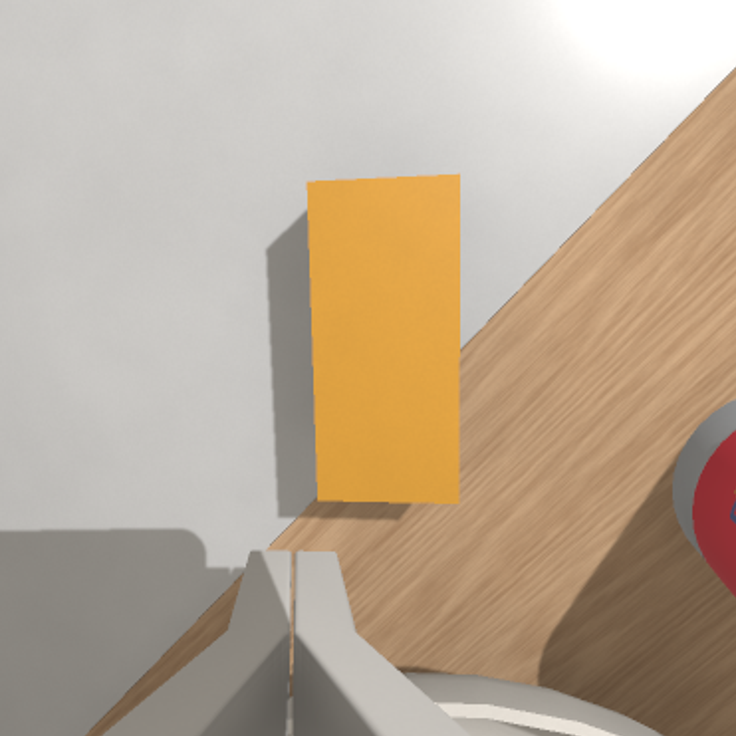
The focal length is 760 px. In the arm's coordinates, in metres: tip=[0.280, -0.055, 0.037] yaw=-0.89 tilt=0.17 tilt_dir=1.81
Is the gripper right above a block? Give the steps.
Block: at (385, 338)
Going straight down, the gripper lands at: (329, 492)
Offset right in the picture ≈ 0.015 m
Offset up in the picture ≈ 0.048 m
Picture right, in the arm's axes = (cos(yaw), sin(yaw)) = (cos(-0.89), sin(-0.89)) = (0.629, -0.777)
Picture up, in the arm's axes = (-sin(yaw), cos(yaw)) = (0.777, 0.629)
Move = offset right · picture right + offset up · picture up = 0.015 · (0.629, -0.777) + 0.048 · (0.777, 0.629) = (0.047, 0.019) m
Target = tip + move = (0.280, -0.055) + (0.047, 0.019) = (0.327, -0.036) m
Length of the move = √(0.047² + 0.019²) = 0.051 m
Lined up (within 0.02 m)? 0.051 ≥ 0.02, so no
